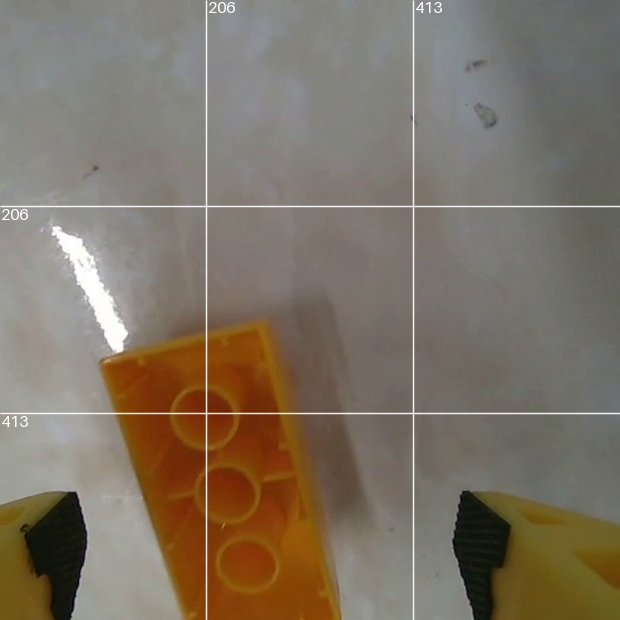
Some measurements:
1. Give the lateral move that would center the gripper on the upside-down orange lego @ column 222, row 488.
Left: 0.010 m
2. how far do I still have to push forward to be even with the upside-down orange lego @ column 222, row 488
0.009 m
